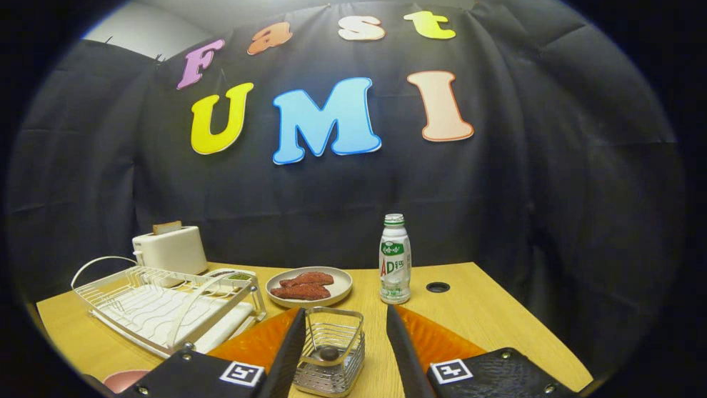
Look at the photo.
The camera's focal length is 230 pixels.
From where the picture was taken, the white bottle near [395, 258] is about 40 cm away.
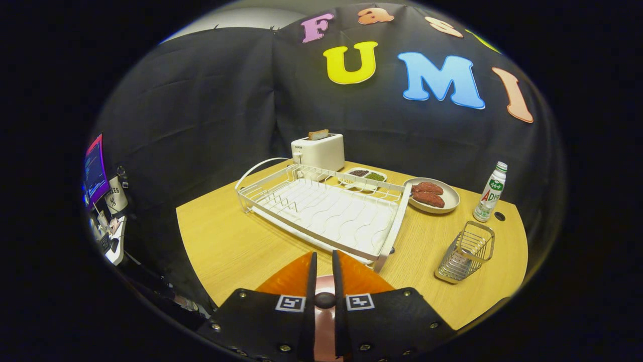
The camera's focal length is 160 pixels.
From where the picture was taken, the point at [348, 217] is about 39 cm away.
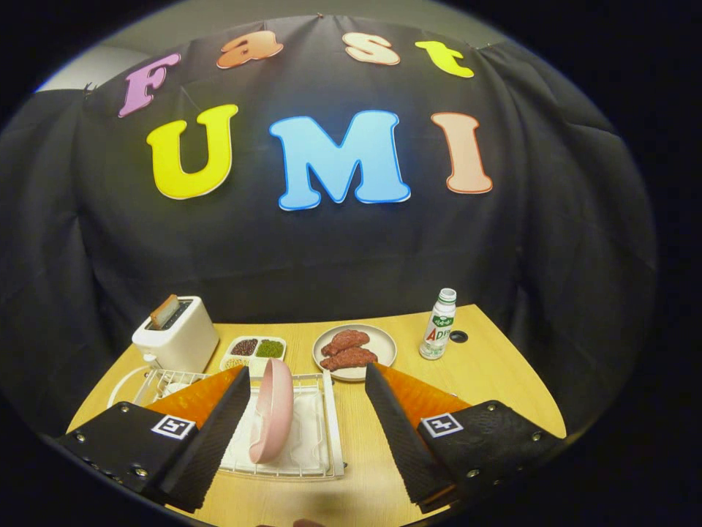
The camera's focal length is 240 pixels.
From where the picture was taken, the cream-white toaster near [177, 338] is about 37 cm away.
